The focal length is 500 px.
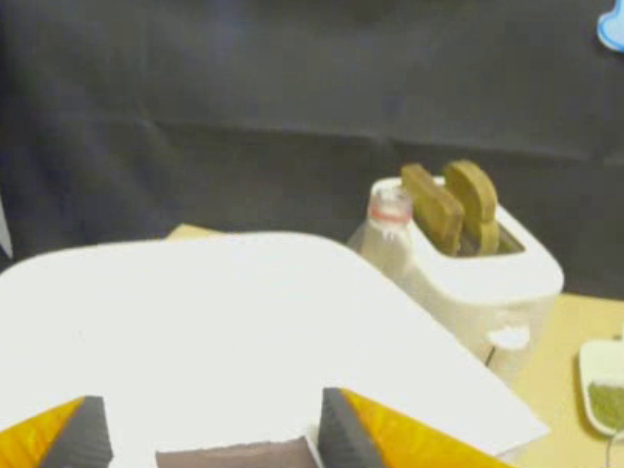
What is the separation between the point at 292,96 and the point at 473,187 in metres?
0.308

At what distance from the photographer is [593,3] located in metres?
0.518

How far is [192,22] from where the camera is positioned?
588 mm

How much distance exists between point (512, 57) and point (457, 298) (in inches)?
15.78

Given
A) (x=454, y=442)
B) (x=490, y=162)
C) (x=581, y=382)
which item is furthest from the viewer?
(x=490, y=162)

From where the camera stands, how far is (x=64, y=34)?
1.969 ft

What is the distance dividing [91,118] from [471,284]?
0.589 metres

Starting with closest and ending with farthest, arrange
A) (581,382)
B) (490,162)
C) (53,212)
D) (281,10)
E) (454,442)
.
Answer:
(454,442) → (581,382) → (281,10) → (490,162) → (53,212)

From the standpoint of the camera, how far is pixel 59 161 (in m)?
0.705

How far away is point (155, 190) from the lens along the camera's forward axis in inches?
28.27

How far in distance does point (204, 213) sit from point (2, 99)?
1.319ft

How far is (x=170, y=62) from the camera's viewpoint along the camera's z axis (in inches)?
24.28

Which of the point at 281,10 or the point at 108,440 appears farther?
the point at 281,10

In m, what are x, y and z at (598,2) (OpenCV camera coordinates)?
(0.410, -0.331, 0.516)

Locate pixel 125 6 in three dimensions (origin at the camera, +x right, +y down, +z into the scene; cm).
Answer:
(-24.7, -35.8, 57.9)

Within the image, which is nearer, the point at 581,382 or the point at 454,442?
the point at 454,442

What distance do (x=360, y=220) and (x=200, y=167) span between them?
0.249 meters

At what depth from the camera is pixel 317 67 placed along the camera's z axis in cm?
61.0

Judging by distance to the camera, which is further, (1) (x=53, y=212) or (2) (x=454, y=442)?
(1) (x=53, y=212)

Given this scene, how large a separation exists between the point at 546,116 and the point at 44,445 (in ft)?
2.233

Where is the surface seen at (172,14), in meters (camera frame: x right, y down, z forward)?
(-0.179, -0.336, 0.584)

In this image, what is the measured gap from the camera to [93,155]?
696 millimetres

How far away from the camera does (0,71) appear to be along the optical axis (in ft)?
2.069
